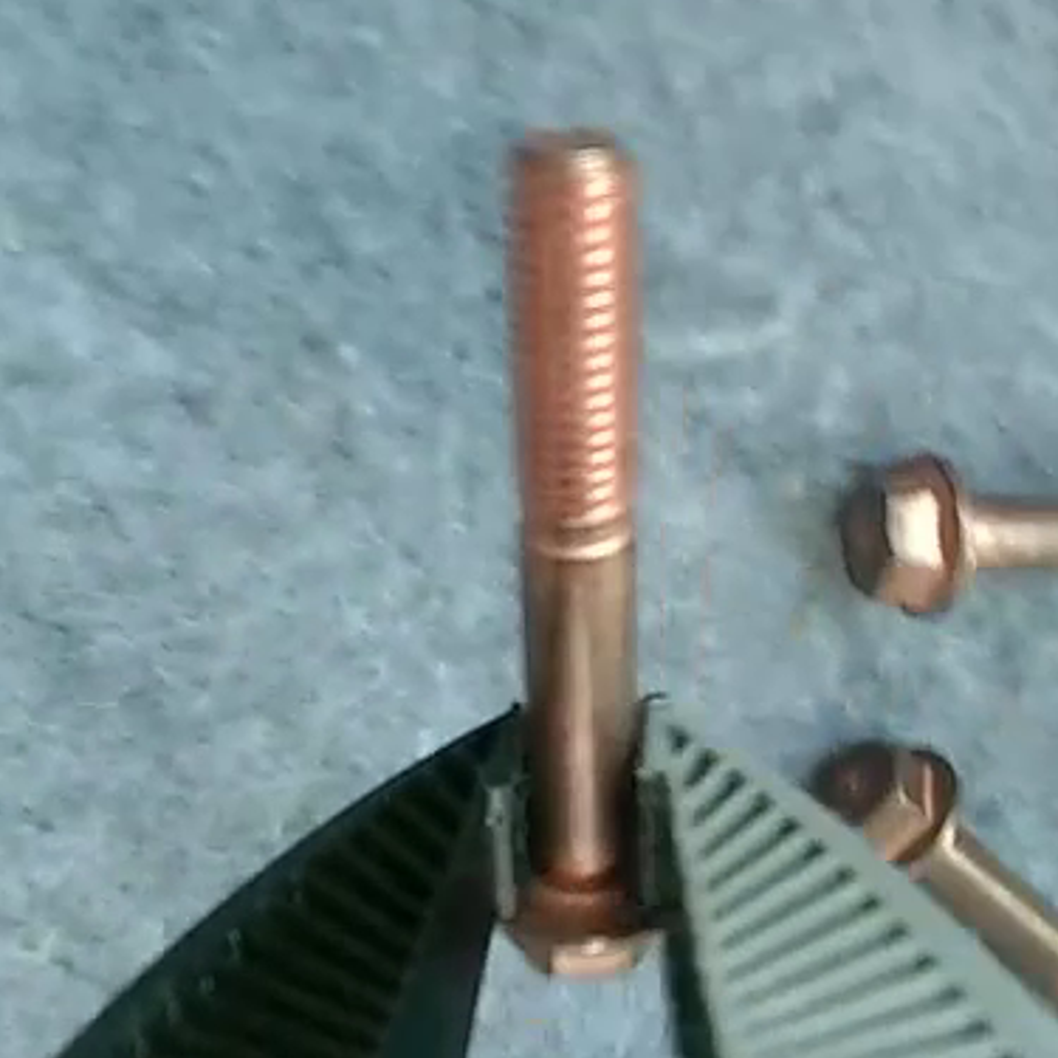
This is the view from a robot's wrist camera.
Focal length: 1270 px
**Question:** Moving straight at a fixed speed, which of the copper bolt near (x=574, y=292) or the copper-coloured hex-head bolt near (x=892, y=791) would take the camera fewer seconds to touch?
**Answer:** the copper bolt

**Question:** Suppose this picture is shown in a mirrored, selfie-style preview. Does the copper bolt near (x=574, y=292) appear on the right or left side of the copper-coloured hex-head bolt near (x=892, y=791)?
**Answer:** right

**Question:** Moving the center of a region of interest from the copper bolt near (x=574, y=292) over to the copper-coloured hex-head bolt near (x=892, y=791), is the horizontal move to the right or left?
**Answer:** right

